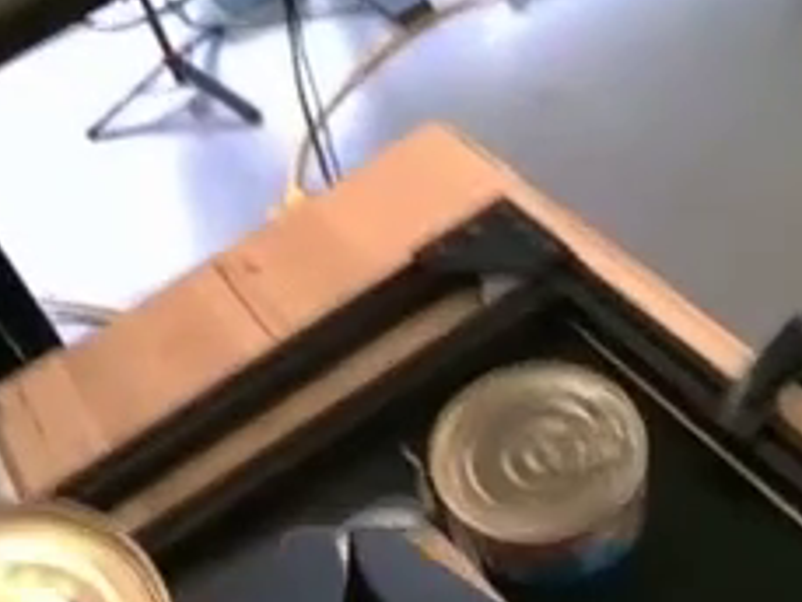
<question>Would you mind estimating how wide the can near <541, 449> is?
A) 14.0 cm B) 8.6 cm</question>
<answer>B) 8.6 cm</answer>
